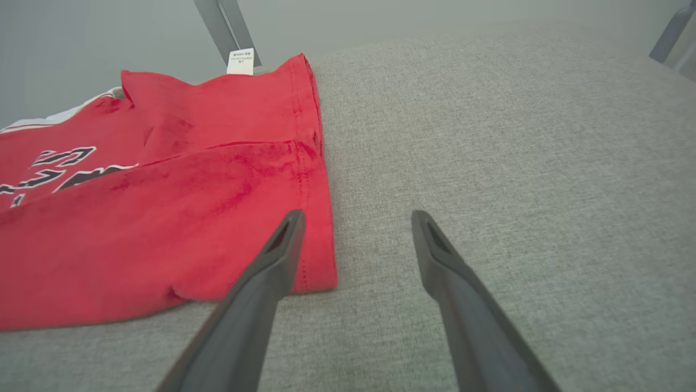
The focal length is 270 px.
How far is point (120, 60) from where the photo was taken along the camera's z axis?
55.2 cm

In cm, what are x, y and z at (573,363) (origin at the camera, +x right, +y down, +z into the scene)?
(8.2, 6.2, 9.5)

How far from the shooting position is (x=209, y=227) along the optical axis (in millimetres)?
144

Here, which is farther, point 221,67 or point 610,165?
point 221,67

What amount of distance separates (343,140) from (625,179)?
0.527ft

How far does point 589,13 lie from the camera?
1.788 ft

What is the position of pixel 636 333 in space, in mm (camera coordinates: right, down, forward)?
(110, 53, 97)

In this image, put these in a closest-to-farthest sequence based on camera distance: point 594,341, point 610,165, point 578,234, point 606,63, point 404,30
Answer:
point 594,341
point 578,234
point 610,165
point 606,63
point 404,30

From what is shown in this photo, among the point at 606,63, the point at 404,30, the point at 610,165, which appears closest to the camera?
the point at 610,165

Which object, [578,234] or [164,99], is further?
[164,99]

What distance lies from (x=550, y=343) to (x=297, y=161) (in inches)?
5.74

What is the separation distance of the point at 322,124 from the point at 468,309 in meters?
0.16

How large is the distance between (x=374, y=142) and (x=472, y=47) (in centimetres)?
16.5

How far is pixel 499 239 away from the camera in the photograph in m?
0.13

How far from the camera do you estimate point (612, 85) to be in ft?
0.62

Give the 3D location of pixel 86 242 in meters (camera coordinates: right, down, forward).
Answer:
(-0.143, 0.026, 0.141)

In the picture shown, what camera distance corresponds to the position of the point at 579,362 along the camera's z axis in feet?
0.31

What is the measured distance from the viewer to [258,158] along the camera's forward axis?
0.532 feet

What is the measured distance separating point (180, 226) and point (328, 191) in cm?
8.1

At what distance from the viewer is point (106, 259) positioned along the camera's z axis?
0.13 metres

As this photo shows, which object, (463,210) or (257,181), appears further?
(257,181)

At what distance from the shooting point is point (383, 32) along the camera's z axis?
0.55 metres

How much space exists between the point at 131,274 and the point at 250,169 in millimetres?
80
